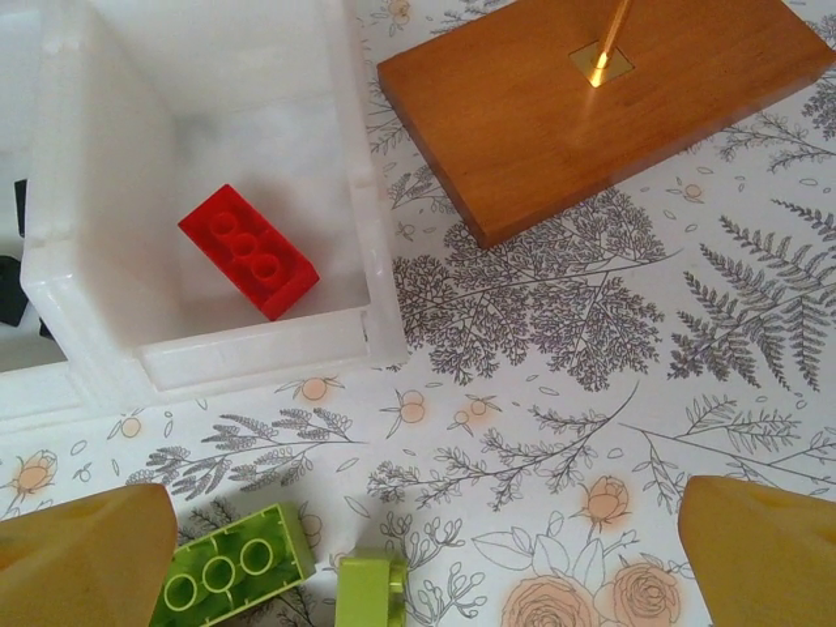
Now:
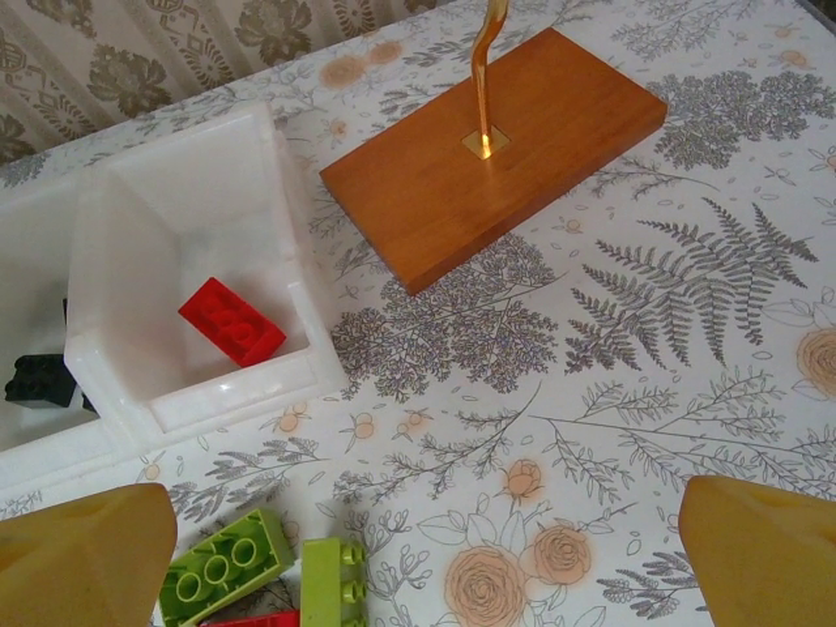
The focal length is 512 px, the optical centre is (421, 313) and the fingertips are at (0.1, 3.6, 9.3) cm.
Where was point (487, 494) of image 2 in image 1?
[562, 513]
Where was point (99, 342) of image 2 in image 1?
[74, 263]
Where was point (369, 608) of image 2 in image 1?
out of view
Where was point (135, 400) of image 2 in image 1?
[120, 346]
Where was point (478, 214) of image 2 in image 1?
[585, 159]
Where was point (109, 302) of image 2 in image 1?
[87, 203]
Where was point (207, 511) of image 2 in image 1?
[202, 487]
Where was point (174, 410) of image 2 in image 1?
[173, 365]
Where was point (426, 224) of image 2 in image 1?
[517, 159]
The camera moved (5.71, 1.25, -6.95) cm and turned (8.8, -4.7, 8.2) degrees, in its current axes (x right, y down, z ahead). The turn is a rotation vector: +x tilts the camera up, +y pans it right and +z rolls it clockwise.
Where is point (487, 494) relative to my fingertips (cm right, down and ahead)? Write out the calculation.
Same point in image 1: (562, 513)
Lens distortion: small
With the camera's turn undone = (562, 513) rotated by (-8.8, 4.7, -8.2) degrees = (657, 589)
Parallax in x = 657 - 487 = 170 px
Pixels from centre = 657 - 421 = 236 px
Depth = (focal length * move right - pixels from centre * move ahead) / parallax = (512 * 5.71 - 236 * (-6.95)) / 170 = (2923.52 - (-1640.2)) / 170 = 4563.72 / 170 = 26.8 cm
Right of the camera = (x - centre x) * depth / focal length = (487 - 421) * 26.8 / 512 = 3.5 cm
Down from the camera = (y - centre y) * depth / focal length = (494 - 313) * 26.8 / 512 = 9.5 cm
From the fingertips = (right, down, depth) - fingertips = (3.5, 9.5, 26.8) - (0.1, 3.6, 9.3) = (3.4, 5.9, 17.5) cm
Between the fingers? no
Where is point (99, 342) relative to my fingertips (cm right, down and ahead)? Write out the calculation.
Same point in image 1: (74, 263)
Lens distortion: small
With the camera's turn undone = (74, 263) rotated by (-8.8, 4.7, -8.2) degrees = (133, 387)
Parallax in y = 387 - 342 = 45 px
Pixels from centre = 387 - 313 = 74 px
Depth = (focal length * move down - pixels from centre * move ahead) / parallax = (512 * 1.25 - 74 * (-6.95)) / 45 = (640 - (-514.3)) / 45 = 1154.3 / 45 = 25.7 cm
Right of the camera: about -16.4 cm
Down from the camera: about 1.5 cm
From the fingertips = (right, down, depth) - fingertips = (-16.4, 1.5, 25.7) - (0.1, 3.6, 9.3) = (-16.5, -2.1, 16.4) cm
Between the fingers? no
